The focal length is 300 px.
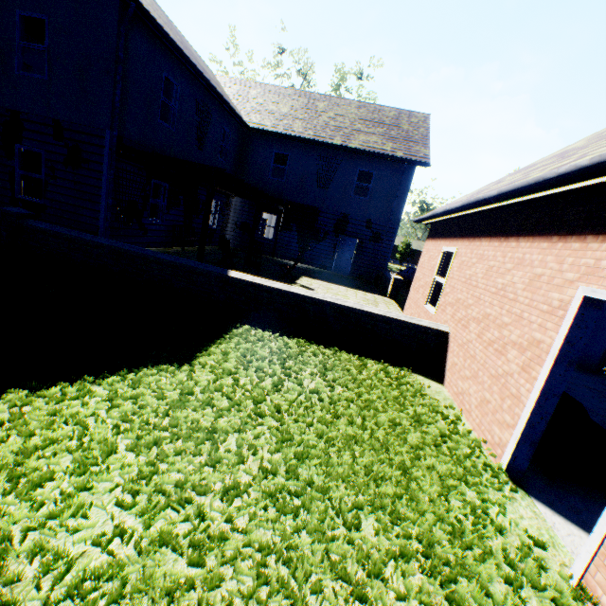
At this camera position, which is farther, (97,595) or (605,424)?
(605,424)

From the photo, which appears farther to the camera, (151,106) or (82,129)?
(151,106)

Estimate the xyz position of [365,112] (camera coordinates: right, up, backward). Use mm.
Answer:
(4087, 12574, -19969)

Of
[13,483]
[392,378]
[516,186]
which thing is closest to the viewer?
[13,483]

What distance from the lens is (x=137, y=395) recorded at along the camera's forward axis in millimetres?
3184

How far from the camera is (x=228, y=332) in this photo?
534 cm

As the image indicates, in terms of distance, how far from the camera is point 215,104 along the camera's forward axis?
45.5 feet

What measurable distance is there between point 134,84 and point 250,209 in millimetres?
9585

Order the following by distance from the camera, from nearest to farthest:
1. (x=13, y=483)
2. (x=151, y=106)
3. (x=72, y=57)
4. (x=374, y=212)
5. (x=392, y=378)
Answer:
1. (x=13, y=483)
2. (x=392, y=378)
3. (x=72, y=57)
4. (x=151, y=106)
5. (x=374, y=212)

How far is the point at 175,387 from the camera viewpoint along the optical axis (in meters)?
3.47

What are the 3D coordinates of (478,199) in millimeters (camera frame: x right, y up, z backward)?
(2930, 1730, -5055)

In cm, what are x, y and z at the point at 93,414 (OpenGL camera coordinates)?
(-195, -104, -282)

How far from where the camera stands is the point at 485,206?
203 inches

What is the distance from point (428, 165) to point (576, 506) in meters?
16.6

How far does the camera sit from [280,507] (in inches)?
91.2

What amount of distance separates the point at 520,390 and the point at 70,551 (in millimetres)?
4268

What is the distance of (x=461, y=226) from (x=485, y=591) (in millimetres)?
6413

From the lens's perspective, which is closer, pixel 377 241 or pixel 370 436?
pixel 370 436

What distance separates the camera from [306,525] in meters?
2.22

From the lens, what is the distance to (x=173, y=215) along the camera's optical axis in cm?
1289

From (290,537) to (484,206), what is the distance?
5.49 meters

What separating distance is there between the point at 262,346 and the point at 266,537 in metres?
3.26

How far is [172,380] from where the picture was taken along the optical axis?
11.8ft
